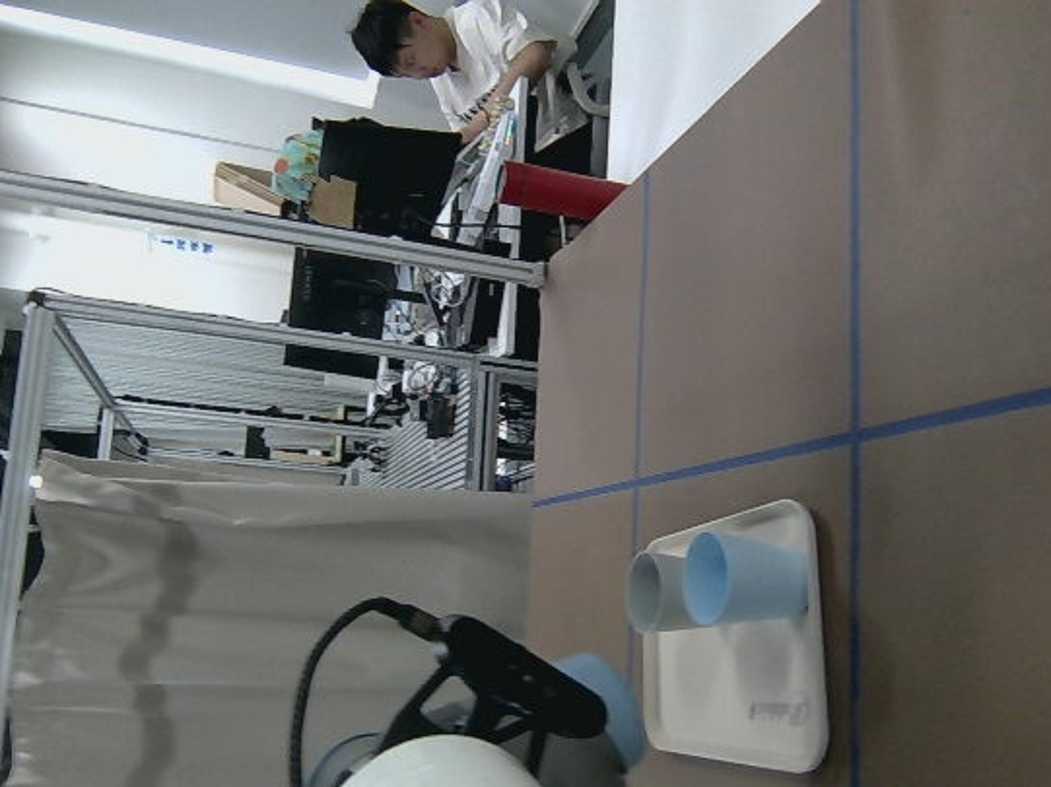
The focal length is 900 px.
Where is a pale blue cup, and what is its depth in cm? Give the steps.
Position in the image: (737, 578)
Edge pixels: (682, 579), (807, 579)
Size in the image = 807 - 682 = 125 px
True size ≈ 10.0 cm
Distance from the camera = focal length * true size / size in the image = 900 * 10.0 / 125 = 72.0 cm
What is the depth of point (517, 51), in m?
2.422
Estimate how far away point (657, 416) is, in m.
1.040
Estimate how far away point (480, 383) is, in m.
2.080
